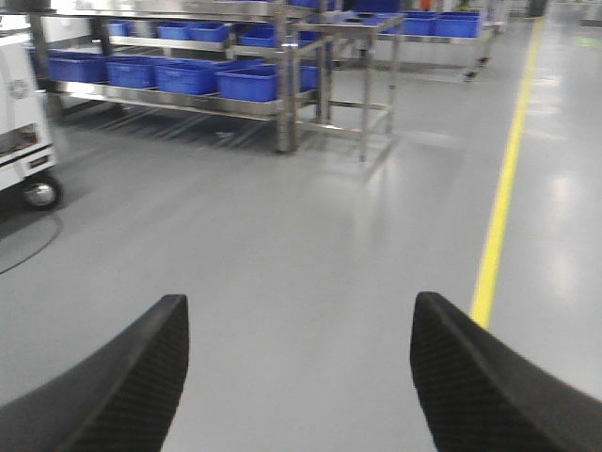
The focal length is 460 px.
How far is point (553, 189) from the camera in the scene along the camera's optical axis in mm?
2496

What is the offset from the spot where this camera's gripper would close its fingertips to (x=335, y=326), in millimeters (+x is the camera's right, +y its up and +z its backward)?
(122, -364, -1472)

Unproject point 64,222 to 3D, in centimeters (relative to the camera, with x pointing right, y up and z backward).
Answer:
(-114.4, -5.6, -228.2)

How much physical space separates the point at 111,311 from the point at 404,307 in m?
1.055

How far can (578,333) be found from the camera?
5.091 ft

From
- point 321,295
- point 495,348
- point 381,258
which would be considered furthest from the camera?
point 381,258

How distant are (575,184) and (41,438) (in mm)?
2942

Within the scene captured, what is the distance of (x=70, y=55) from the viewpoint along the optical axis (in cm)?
347.2

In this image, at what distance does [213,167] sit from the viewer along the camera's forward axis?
9.383 feet

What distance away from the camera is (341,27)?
260.2cm

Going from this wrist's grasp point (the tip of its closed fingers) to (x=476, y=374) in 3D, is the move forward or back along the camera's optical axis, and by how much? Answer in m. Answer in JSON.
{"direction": "back", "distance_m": 0.037}

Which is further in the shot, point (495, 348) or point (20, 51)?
point (20, 51)

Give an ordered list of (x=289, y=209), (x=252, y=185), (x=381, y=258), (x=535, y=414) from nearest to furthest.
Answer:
1. (x=535, y=414)
2. (x=381, y=258)
3. (x=289, y=209)
4. (x=252, y=185)

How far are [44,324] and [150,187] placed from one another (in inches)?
43.81

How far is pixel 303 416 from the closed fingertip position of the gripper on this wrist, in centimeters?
128.0

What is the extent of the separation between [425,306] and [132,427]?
66 millimetres

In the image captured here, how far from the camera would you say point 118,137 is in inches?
133.60

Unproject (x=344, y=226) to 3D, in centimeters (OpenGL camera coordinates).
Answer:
(21.3, -7.3, -219.3)

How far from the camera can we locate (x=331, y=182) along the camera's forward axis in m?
2.641

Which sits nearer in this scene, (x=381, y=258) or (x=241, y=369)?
(x=241, y=369)

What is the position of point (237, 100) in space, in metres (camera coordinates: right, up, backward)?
(-0.381, 0.681, -2.858)

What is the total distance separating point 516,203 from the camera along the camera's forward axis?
2.363m

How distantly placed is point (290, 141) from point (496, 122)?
1.610 m

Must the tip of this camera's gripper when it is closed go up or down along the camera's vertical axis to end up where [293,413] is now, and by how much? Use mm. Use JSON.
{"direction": "down", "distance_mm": 529}

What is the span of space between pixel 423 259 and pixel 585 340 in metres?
0.626

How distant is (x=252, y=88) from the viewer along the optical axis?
2805mm

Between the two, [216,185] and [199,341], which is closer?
[199,341]
